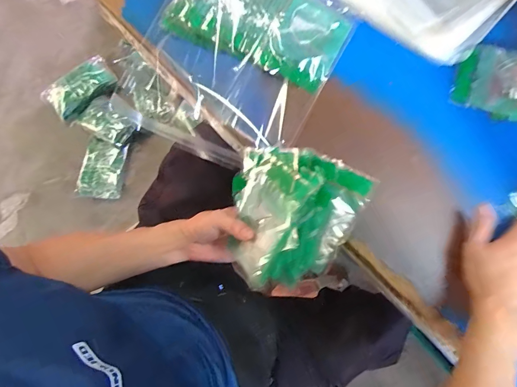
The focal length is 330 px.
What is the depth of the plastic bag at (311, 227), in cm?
41.2
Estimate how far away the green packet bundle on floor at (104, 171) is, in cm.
126.5
